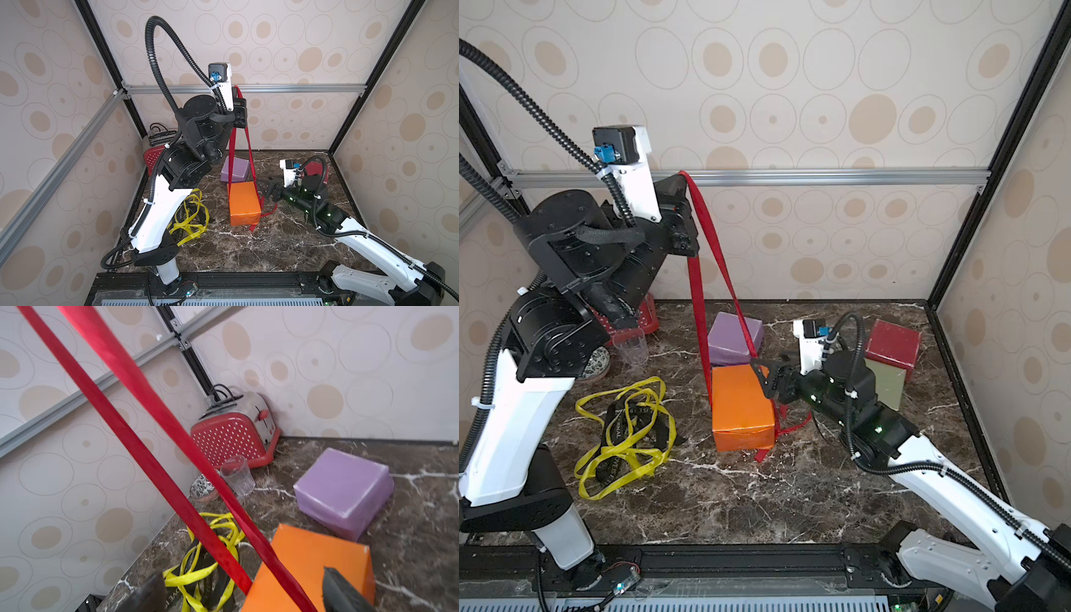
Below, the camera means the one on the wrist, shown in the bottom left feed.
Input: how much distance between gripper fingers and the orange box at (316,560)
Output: 23.0 centimeters
